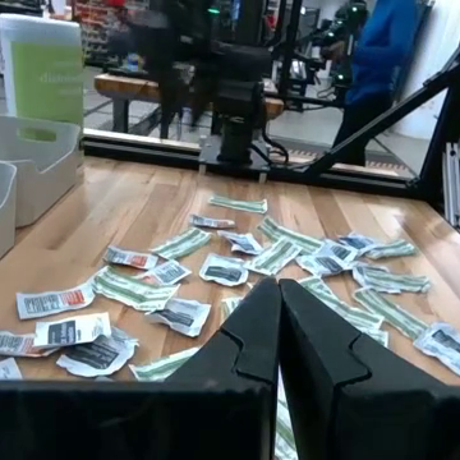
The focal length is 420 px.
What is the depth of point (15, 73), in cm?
57.9
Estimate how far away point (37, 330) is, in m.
0.325
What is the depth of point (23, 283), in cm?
38.0
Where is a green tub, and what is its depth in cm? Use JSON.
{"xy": [45, 69], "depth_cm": 57.9}
